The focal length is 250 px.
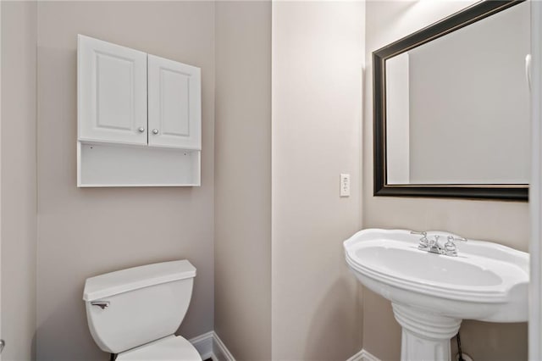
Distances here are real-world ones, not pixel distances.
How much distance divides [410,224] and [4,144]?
1.66 m

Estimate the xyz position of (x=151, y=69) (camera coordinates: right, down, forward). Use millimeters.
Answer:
(-624, -576, 1302)

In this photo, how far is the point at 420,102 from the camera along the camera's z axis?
125 cm

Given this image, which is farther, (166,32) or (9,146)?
(166,32)

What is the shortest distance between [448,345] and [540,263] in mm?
883

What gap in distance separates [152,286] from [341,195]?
107 centimetres

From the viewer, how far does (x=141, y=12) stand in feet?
4.72

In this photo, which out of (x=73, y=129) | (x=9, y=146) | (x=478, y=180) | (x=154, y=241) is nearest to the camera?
(x=9, y=146)

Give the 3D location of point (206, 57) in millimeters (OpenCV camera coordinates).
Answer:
(-430, -817, 1657)

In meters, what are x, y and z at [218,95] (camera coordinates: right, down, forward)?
(-0.34, -0.55, 1.62)

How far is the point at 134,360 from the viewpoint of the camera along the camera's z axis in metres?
1.10

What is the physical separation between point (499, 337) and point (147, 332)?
1535 millimetres

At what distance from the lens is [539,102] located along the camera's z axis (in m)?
0.31

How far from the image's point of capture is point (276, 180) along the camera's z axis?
1128mm

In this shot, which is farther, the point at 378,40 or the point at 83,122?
the point at 378,40

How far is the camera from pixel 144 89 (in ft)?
4.23

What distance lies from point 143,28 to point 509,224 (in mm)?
2022

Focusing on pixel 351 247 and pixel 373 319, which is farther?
pixel 373 319

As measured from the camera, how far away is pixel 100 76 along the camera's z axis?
1.18 meters

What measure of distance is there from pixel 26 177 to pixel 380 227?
66.2 inches

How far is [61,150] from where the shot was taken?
1.23 m

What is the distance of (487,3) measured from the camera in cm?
102

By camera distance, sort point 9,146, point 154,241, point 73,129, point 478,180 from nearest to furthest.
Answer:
point 9,146, point 478,180, point 73,129, point 154,241
